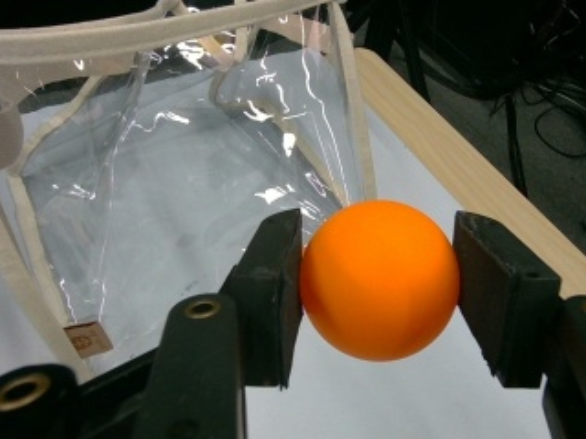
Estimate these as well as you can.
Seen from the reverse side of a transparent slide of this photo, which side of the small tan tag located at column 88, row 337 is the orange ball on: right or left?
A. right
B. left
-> B.
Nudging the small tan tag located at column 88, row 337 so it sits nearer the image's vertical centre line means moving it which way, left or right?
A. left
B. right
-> B.
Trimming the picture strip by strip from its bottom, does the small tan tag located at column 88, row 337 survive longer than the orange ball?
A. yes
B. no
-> B.
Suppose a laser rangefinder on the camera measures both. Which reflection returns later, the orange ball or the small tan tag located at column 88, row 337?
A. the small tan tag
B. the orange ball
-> A.
